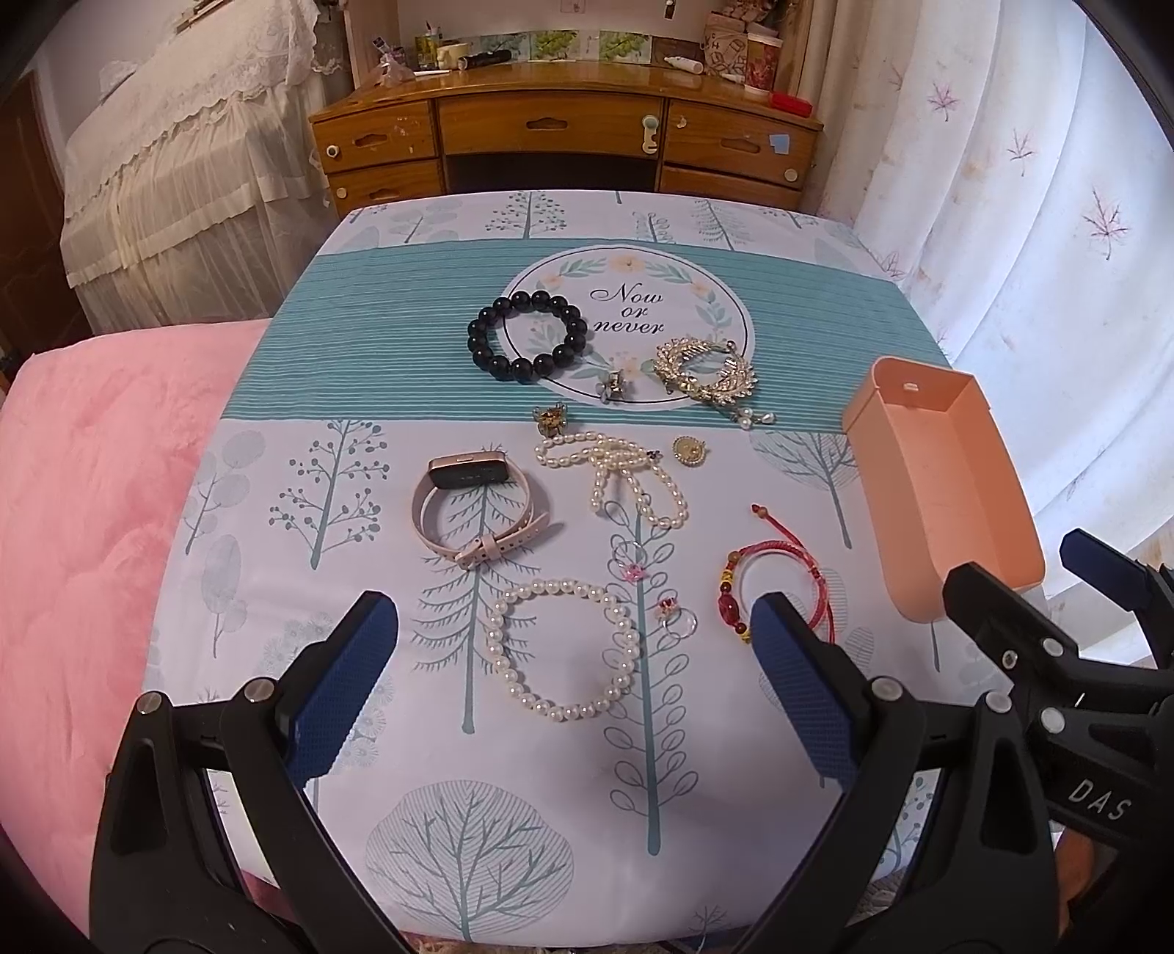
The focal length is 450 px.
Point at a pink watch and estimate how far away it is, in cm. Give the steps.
Location: (478, 468)
Edge pixels: (419, 537), (524, 474)
Span in the image = sqrt((524 - 419)^2 + (537 - 474)^2) = 122 px
Real span: about 7.3 cm
Distance from the camera = focal length * real span / span in the image = 450 * 7.3 / 122 = 26.9 cm
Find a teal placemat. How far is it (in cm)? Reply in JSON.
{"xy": [368, 336], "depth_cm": 35.0}
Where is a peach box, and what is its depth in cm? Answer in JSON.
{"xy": [943, 494], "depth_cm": 26.6}
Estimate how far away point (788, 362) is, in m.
0.34
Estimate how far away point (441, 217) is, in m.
0.47
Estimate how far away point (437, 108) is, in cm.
82.4
